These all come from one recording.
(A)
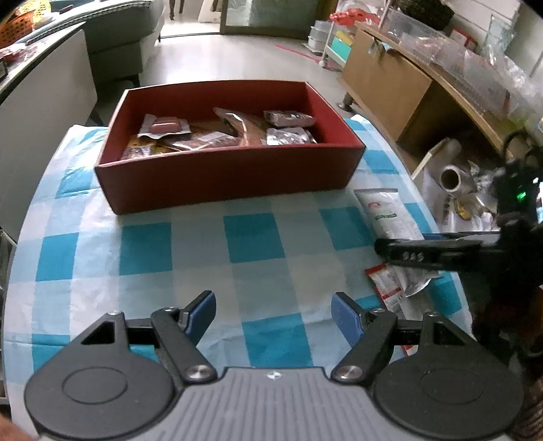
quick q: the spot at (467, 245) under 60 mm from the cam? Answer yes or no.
no
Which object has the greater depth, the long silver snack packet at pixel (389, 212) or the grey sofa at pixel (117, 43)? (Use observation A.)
grey sofa
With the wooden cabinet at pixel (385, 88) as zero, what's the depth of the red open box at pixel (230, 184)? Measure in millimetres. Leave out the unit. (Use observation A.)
-393
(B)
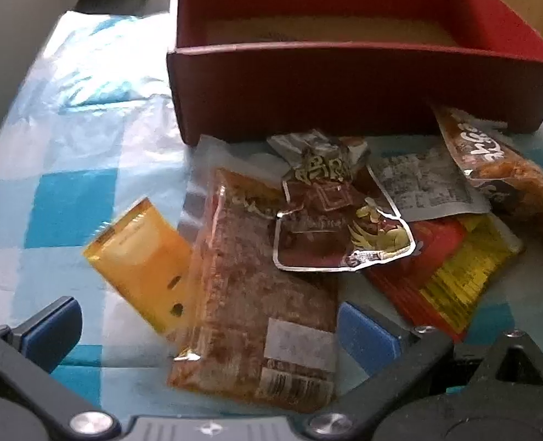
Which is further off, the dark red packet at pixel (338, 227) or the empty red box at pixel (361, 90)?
empty red box
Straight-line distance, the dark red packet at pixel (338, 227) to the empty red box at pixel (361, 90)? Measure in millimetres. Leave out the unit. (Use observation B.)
94
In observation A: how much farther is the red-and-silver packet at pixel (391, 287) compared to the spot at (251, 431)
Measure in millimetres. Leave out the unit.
203
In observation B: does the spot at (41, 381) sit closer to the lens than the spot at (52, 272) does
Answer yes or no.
yes
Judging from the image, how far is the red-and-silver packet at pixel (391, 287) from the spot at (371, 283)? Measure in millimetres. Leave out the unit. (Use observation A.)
23
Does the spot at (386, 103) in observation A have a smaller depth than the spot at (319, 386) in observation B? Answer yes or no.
no
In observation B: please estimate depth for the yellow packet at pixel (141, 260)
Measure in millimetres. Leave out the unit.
181
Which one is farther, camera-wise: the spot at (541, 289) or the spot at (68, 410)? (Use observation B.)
spot at (541, 289)
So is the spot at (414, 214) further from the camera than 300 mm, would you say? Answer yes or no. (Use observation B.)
no
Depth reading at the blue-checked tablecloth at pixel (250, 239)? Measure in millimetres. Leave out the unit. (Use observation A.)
253
